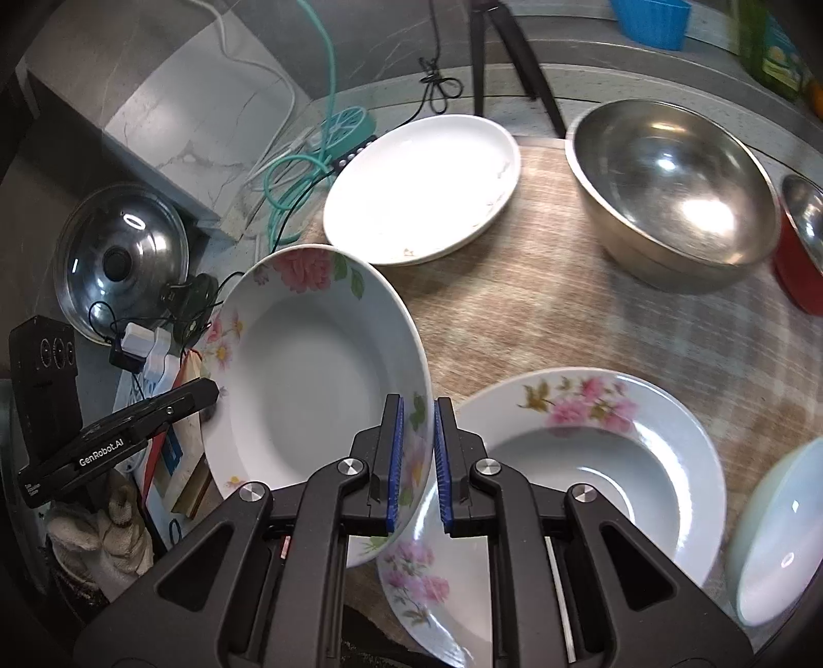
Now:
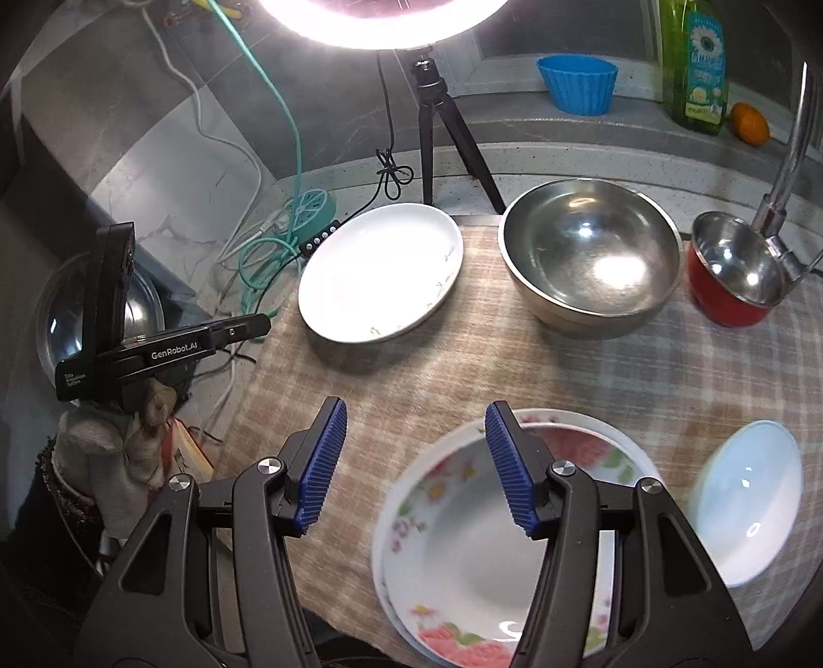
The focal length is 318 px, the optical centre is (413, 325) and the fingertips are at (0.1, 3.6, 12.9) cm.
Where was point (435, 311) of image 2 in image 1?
[482, 234]
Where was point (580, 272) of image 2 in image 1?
[656, 210]
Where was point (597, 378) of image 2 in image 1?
[670, 342]
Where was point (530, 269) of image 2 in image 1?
[604, 191]
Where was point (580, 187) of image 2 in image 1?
[662, 110]
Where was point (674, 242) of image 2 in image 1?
[766, 194]
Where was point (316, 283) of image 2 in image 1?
[344, 198]
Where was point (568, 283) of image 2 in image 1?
[644, 219]
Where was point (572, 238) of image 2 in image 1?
[651, 168]
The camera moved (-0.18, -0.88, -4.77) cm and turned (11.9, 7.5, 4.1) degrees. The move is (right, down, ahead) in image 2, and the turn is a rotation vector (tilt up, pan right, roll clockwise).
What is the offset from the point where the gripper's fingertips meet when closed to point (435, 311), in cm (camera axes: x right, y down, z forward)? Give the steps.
Match in image 1: (482, 234)
Lens distortion: too large to triangulate
Estimated depth ≈ 28.9 cm
Right of the camera = (x - centre x) × depth / focal length = (435 - 413) × 28.9 / 318 = 2.0 cm
Down from the camera = (y - centre y) × depth / focal length = (311 - 325) × 28.9 / 318 = -1.3 cm
Offset = (right, down, depth) - fingertips = (2.0, -1.3, 28.9) - (0.1, 3.6, 12.9) = (1.9, -4.9, 16.0) cm
Between the fingers? no
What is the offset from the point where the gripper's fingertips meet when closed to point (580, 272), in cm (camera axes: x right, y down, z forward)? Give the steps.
Match in image 1: (656, 210)
Lens distortion: too large to triangulate
Estimated depth ≈ 22.9 cm
Right of the camera ≈ 13.5 cm
Down from the camera ≈ -4.3 cm
Offset = (right, down, depth) - fingertips = (13.5, -4.3, 22.9) - (0.1, 3.6, 12.9) = (13.4, -7.9, 10.0) cm
Between the fingers? no
